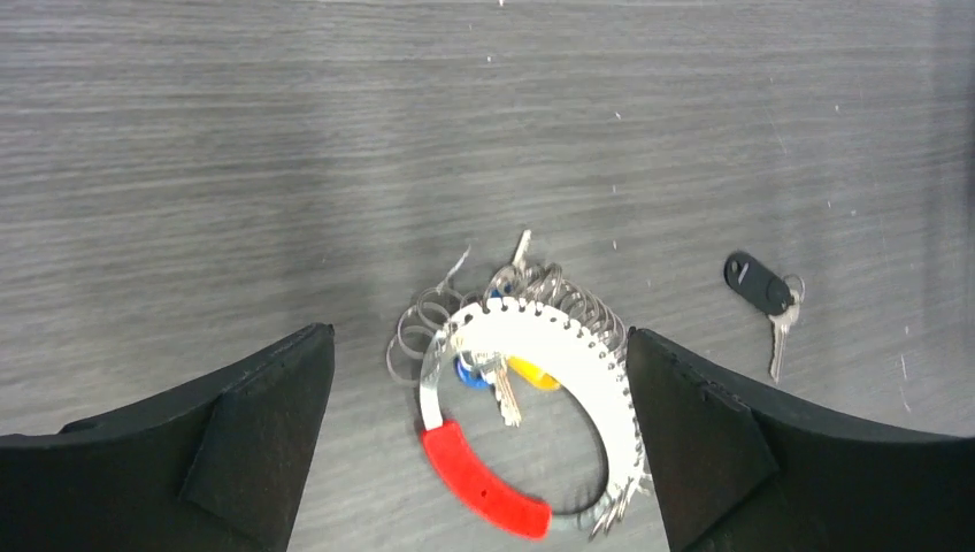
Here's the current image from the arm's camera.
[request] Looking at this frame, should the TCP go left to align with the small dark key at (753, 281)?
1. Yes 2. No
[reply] 2
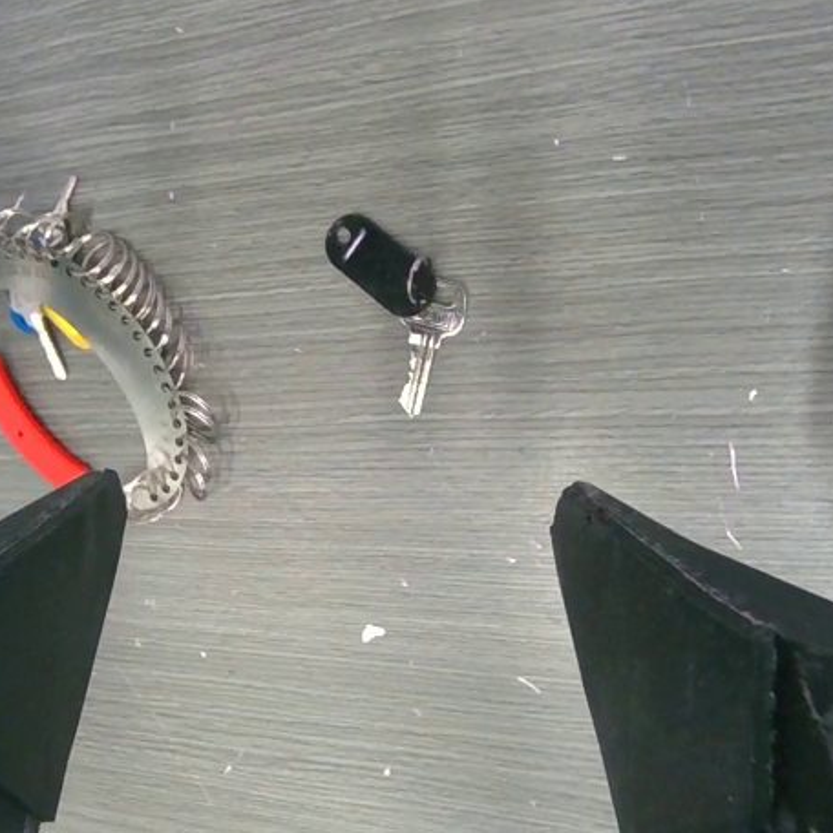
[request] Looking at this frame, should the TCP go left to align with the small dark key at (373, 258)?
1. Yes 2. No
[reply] 2
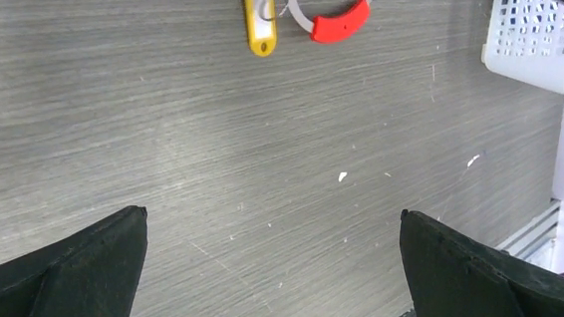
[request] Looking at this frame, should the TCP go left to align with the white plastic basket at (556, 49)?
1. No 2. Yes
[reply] 1
